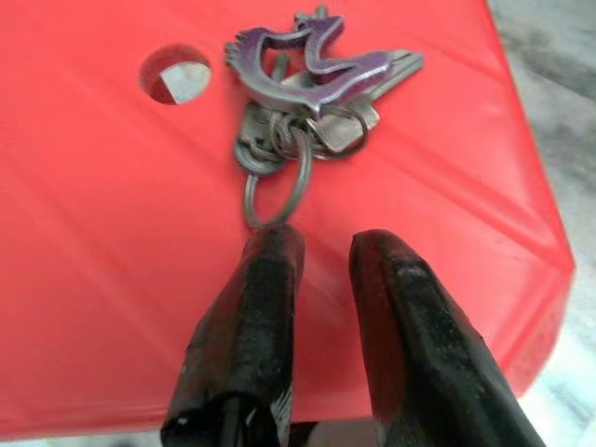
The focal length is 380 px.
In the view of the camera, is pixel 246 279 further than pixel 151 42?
No

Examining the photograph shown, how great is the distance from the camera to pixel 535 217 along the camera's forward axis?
0.378ft

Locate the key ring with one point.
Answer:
(271,197)

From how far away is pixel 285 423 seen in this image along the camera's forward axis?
2.32 inches

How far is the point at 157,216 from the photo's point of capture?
12.5cm

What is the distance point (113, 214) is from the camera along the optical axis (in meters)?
0.126

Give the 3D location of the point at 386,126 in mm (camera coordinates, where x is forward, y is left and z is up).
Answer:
(131, -32, 32)

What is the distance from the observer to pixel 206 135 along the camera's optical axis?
5.34 inches

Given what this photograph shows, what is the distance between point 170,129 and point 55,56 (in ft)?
0.225

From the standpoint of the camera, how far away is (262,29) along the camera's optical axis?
0.134 metres

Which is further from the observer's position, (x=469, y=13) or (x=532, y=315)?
(x=469, y=13)

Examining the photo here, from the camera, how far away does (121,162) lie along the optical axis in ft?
0.442

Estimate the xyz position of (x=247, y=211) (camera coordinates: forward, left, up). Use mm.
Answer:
(119, 15, 2)

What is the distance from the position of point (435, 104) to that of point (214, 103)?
8.1 cm

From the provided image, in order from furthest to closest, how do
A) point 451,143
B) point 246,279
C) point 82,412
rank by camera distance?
point 451,143 → point 82,412 → point 246,279

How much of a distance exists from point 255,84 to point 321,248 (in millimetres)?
56

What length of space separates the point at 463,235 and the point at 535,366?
0.044 m

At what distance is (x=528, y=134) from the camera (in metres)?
0.127
